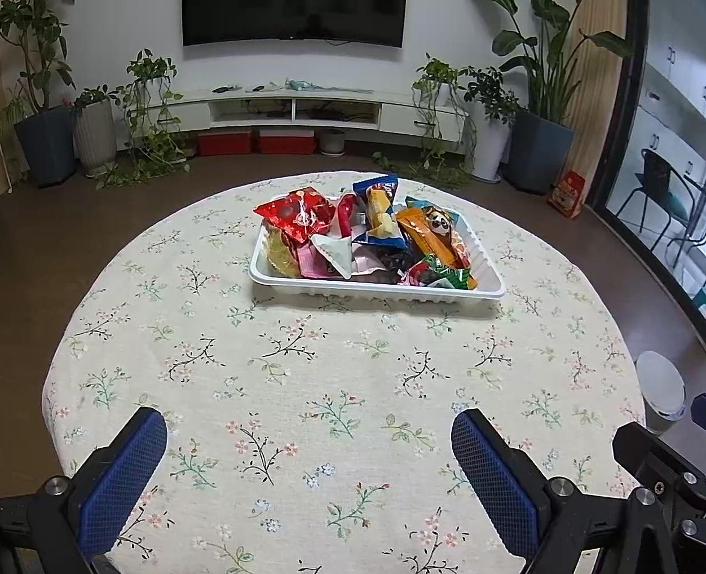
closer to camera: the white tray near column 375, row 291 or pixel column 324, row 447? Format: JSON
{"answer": "pixel column 324, row 447"}
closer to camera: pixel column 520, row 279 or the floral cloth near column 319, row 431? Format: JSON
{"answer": "floral cloth near column 319, row 431"}
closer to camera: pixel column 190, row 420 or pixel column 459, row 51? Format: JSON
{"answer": "pixel column 190, row 420"}
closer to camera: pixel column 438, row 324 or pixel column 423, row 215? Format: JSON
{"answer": "pixel column 438, row 324"}
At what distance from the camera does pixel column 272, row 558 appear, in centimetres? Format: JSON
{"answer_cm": 15.3}
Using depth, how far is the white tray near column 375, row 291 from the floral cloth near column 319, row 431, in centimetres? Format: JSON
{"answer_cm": 15.9}
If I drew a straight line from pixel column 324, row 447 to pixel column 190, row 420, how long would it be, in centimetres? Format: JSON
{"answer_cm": 9.9}
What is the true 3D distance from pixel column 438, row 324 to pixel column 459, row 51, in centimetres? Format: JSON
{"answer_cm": 232.1}
